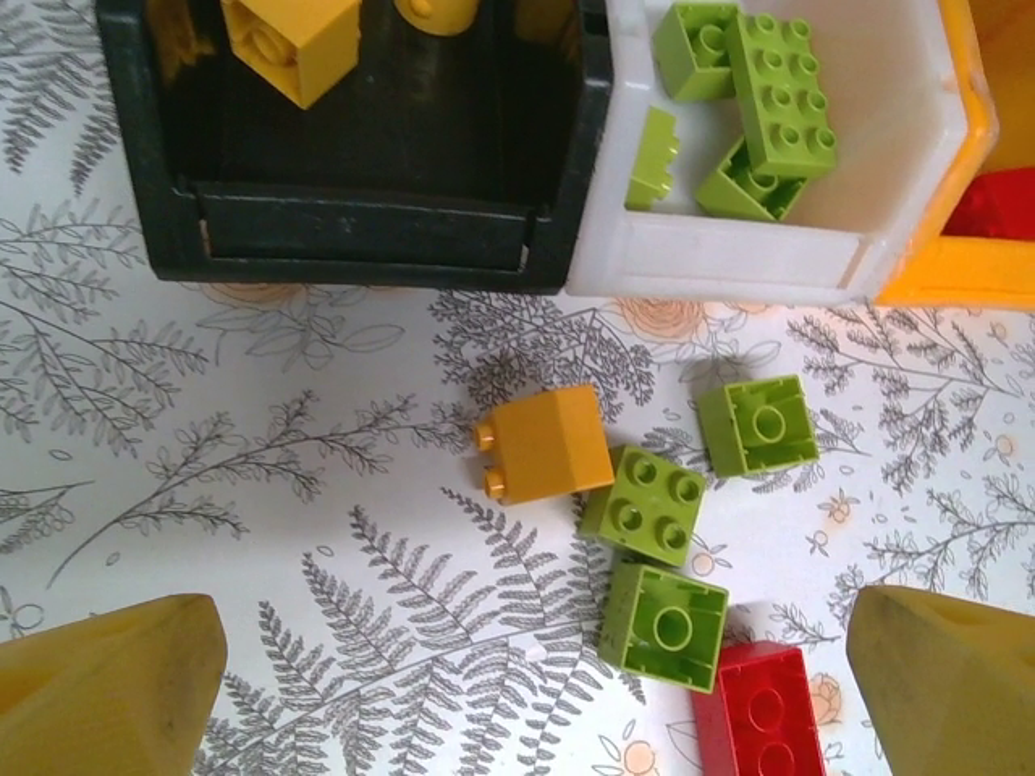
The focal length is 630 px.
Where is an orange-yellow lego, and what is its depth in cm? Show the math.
Location: (547, 443)
Edge pixels: (492, 455), (604, 433)
Span in pixels = sqrt((604 - 492)**2 + (455 - 433)**2) = 114 px
Physical span ~ 3.7 cm
Depth = focal length * physical span / span in pixels = 630 * 3.7 / 114 = 20.4 cm
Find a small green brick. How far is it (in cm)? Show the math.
Location: (663, 615)
Edge pixels: (605, 611), (720, 640)
Span in pixels = sqrt((720 - 605)**2 + (640 - 611)**2) = 119 px
Physical span ~ 3.6 cm
Depth = focal length * physical span / span in pixels = 630 * 3.6 / 119 = 19.1 cm
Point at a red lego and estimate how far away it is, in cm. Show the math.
Location: (756, 723)
Edge pixels: (695, 723), (810, 705)
Span in pixels = sqrt((810 - 695)**2 + (723 - 705)**2) = 116 px
Physical span ~ 3.7 cm
Depth = focal length * physical span / span in pixels = 630 * 3.7 / 116 = 20.1 cm
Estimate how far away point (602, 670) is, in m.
0.21
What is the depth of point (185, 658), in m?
0.09
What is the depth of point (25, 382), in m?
0.18
